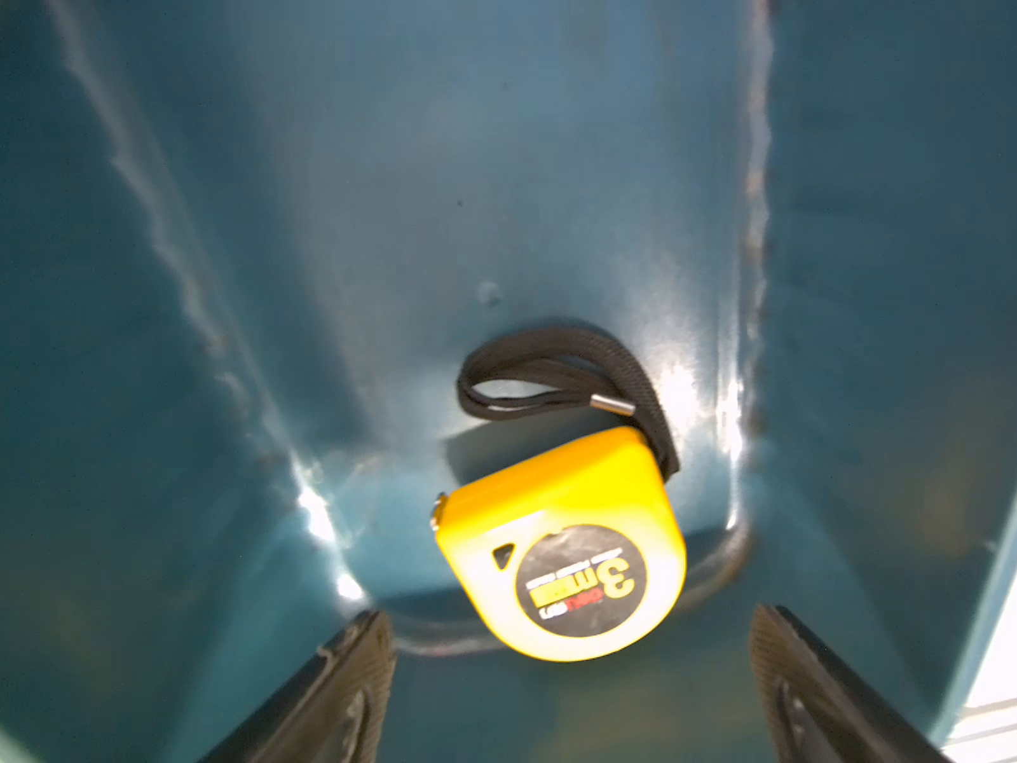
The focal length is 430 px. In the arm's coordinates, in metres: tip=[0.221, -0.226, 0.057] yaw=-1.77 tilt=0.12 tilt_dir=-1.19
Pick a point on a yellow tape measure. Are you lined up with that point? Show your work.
Yellow tape measure: at (561, 544)
Going straight down, the gripper lands at: (550, 575)
Gap right in the image ≈ 0.003 m
Gap up in the image ≈ 0.008 m
Image right, in the arm's axes = (cos(yaw), sin(yaw)) = (cos(-1.77), sin(-1.77)) = (-0.198, -0.980)
Image up, in the arm's axes = (-sin(yaw), cos(yaw)) = (0.980, -0.198)
Move = gap right · image right + gap up · image up = 0.003 · (-0.198, -0.980) + 0.008 · (0.980, -0.198) = (0.007, -0.005) m
Goal = tip + move = (0.221, -0.226) + (0.007, -0.005) = (0.228, -0.231) m
Length of the move = √(0.007² + (-0.005)²) = 0.009 m
Lined up (within 0.02 m)? 0.009 < 0.02, so yes
